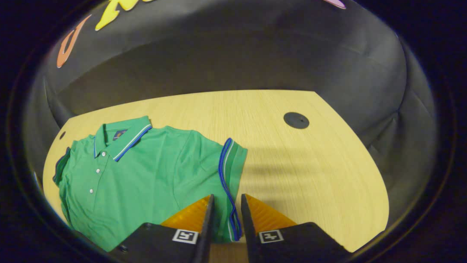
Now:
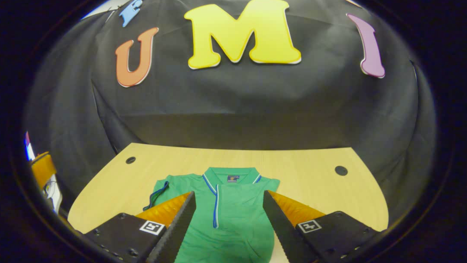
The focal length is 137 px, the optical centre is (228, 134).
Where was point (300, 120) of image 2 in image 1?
[207, 41]
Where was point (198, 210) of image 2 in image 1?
[80, 177]
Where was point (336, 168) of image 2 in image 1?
[287, 116]
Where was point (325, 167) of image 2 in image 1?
[266, 112]
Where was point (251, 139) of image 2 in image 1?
[149, 81]
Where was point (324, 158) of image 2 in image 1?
[265, 99]
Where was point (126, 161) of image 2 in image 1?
[60, 138]
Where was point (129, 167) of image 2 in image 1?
[61, 143]
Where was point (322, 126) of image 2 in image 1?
[250, 48]
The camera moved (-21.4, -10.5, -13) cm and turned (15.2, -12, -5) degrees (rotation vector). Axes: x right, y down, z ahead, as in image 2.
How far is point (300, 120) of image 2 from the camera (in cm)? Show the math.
Same point in image 1: (207, 41)
Lens distortion: too large to triangulate
Estimated depth ≈ 41.4 cm
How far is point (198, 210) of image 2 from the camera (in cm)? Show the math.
Same point in image 1: (80, 177)
Lens distortion: too large to triangulate
Estimated depth ≈ 30.2 cm
